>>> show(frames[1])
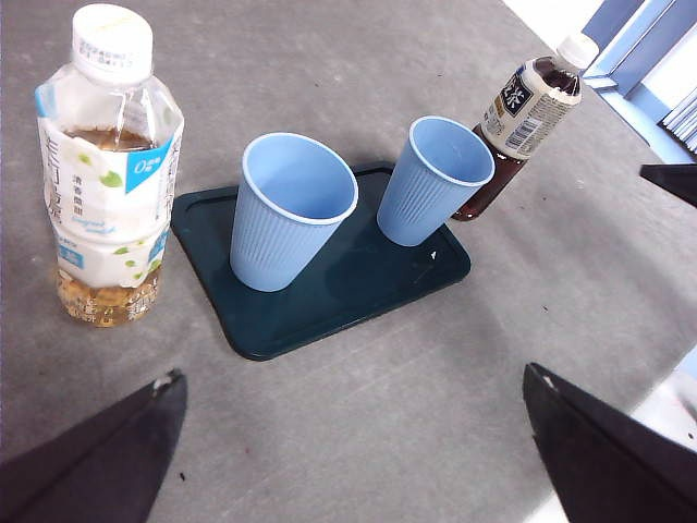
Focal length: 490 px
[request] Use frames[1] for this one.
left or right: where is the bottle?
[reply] Left
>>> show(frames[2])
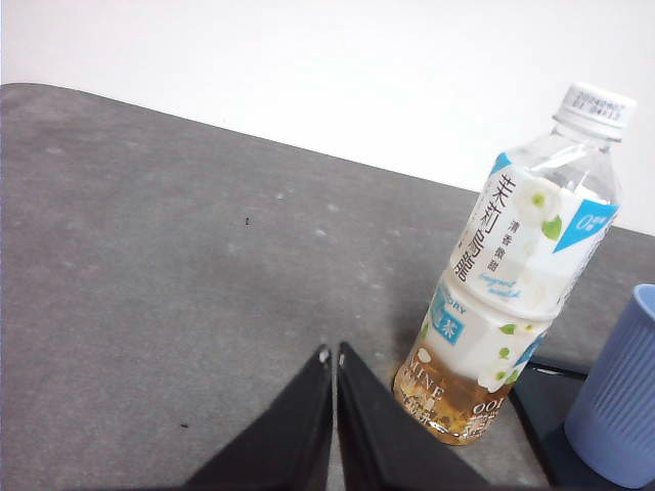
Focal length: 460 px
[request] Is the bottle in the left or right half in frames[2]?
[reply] Right
